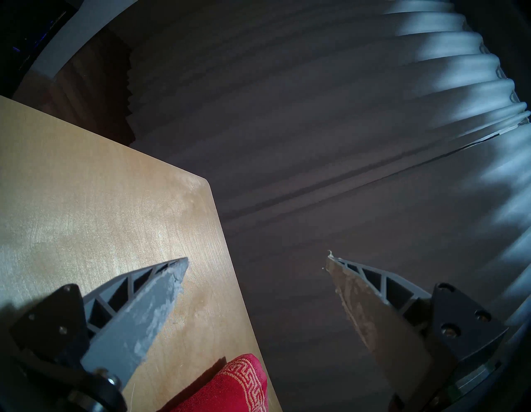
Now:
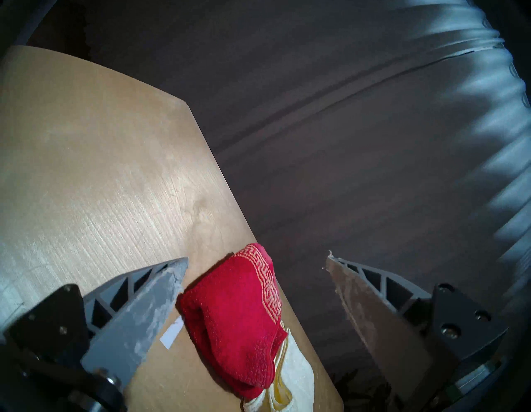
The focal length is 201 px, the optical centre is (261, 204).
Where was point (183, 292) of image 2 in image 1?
[160, 409]
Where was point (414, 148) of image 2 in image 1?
[433, 239]
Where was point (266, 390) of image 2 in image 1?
out of view
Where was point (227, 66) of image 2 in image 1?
[254, 142]
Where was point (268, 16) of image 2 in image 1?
[297, 100]
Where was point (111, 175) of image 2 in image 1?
[104, 280]
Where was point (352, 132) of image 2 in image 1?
[369, 218]
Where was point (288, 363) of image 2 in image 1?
out of view
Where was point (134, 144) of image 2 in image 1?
[138, 238]
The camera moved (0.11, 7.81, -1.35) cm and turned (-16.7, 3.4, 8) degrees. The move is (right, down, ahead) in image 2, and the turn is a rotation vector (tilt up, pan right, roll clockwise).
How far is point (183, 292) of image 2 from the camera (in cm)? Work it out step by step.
Same point in image 1: (160, 409)
Lens distortion: too large to triangulate
Depth ≈ 23.7 cm
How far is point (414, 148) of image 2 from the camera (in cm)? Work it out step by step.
Same point in image 1: (433, 239)
Lens distortion: too large to triangulate
Depth ≈ 91.2 cm
